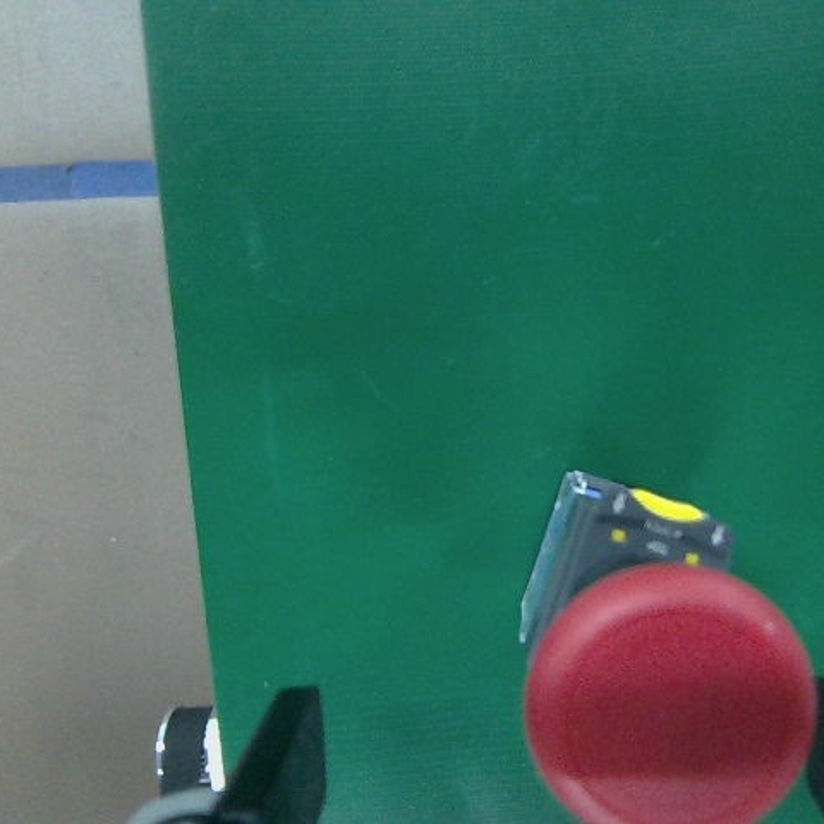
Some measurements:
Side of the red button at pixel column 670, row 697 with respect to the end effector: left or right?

Going by the photo, right.

